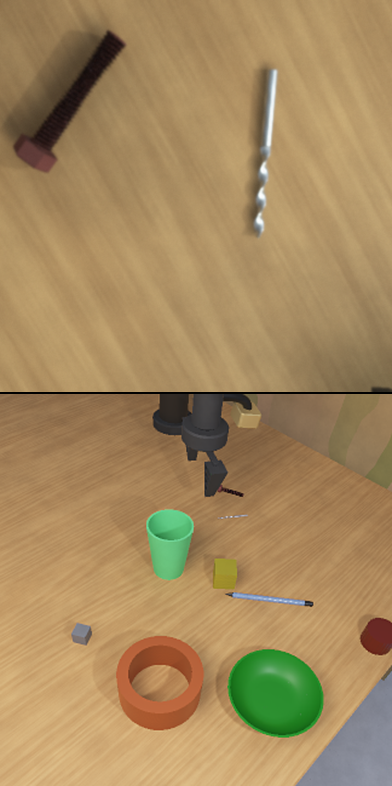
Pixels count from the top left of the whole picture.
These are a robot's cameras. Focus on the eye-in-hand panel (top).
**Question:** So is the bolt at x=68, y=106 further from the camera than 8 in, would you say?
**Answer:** No.

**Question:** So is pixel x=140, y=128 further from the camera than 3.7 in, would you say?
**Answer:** Yes.

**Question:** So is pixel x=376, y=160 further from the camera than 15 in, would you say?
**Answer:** No.

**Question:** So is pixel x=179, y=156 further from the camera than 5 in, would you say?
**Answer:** Yes.

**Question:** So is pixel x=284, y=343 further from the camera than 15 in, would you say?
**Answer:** No.

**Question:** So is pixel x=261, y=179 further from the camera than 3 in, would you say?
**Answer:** Yes.

